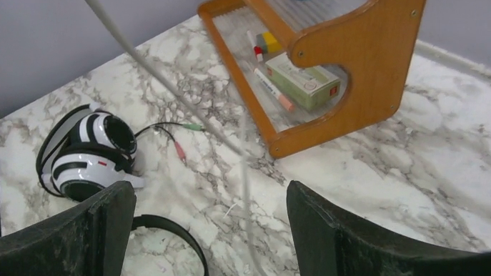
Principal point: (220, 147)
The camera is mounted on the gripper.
**Find the white headphones in the camera frame (x right, y down, z forward) and report its coordinates in cm.**
[-17.1, 1.6, 39.1]

